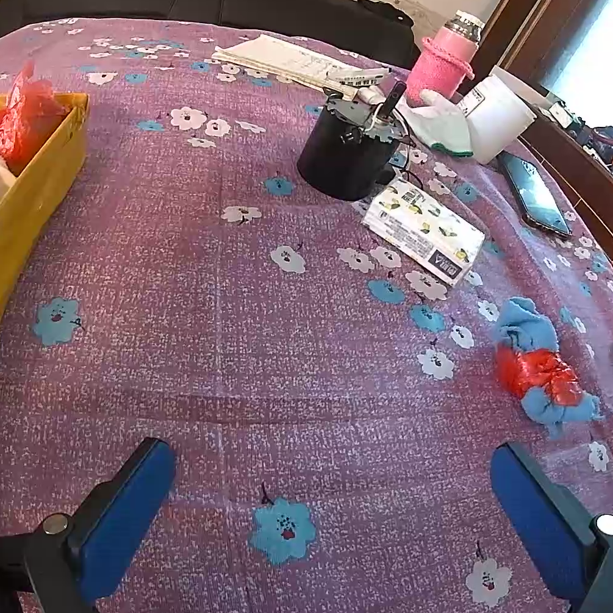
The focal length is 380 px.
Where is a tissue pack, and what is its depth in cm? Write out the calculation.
Position in the image: (423, 228)
Opposite edges: (377, 194), (472, 265)
Span in the image = sqrt((472 - 377)^2 + (265 - 194)^2) = 119 px
Real span ≈ 7.1 cm
Depth = focal length * real span / span in the image = 380 * 7.1 / 119 = 22.7 cm
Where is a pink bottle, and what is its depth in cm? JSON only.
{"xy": [441, 57], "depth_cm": 43.4}
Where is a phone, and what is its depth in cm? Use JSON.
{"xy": [535, 191], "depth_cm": 41.0}
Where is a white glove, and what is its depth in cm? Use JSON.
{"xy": [441, 121], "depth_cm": 37.0}
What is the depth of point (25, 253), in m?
0.118
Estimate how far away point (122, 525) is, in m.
0.069
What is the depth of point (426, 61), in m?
0.455
